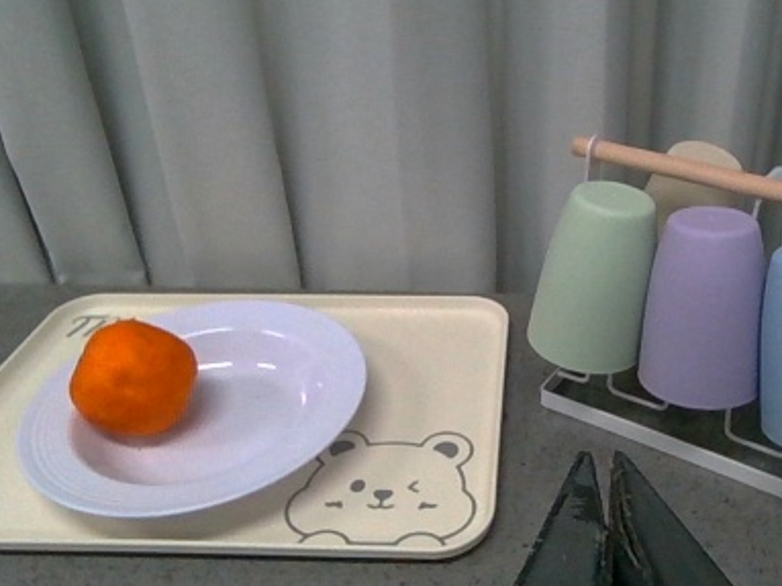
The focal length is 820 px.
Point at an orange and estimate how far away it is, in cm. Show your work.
Location: (133, 380)
Endpoints: (81, 358), (189, 402)
Size in the image = sqrt((189 - 81)^2 + (402 - 358)^2) = 117 px
True size: about 7.1 cm
Distance from the camera = focal length * true size / size in the image = 820 * 7.1 / 117 = 49.8 cm
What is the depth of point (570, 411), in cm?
57.4
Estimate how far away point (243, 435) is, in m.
0.555
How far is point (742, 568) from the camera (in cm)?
45.9
